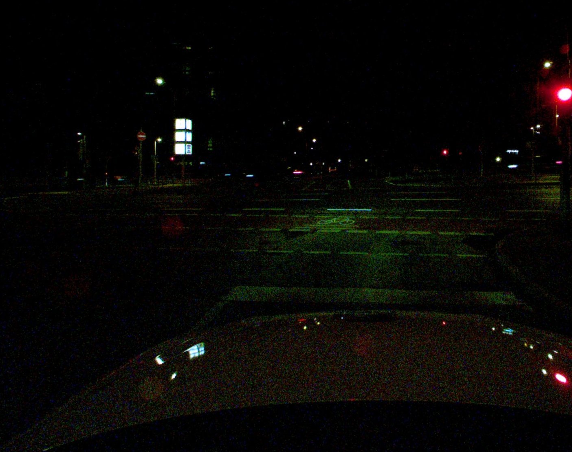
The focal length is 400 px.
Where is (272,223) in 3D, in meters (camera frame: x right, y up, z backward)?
(-0.31, 0.06, -10.59)

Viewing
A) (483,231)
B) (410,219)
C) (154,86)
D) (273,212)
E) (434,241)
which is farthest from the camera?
(154,86)

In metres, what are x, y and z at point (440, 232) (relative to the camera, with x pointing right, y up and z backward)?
(3.50, -0.18, -8.65)

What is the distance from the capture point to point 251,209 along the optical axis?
14.1m

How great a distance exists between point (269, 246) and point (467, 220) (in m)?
5.81

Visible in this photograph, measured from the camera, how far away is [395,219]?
425 inches

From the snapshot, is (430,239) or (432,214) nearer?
(430,239)

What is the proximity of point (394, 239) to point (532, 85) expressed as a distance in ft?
154

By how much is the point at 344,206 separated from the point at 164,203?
8.00 m

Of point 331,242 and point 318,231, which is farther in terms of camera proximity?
point 318,231

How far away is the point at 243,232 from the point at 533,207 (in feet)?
32.5

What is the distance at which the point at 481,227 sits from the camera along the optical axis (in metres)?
9.16

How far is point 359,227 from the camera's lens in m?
9.65

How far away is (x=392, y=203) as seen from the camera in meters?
15.0

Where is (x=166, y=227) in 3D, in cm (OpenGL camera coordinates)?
(-284, 0, -1053)

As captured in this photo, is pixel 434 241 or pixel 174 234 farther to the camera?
pixel 174 234

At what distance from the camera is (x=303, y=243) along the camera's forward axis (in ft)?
26.2

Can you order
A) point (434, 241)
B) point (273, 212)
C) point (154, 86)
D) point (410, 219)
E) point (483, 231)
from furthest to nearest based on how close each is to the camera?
point (154, 86) > point (273, 212) > point (410, 219) > point (483, 231) > point (434, 241)

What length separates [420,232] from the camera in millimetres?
8662

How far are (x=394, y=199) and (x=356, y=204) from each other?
7.74ft

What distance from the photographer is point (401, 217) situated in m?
11.3

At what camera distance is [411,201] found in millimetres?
15193

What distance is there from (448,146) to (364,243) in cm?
4463
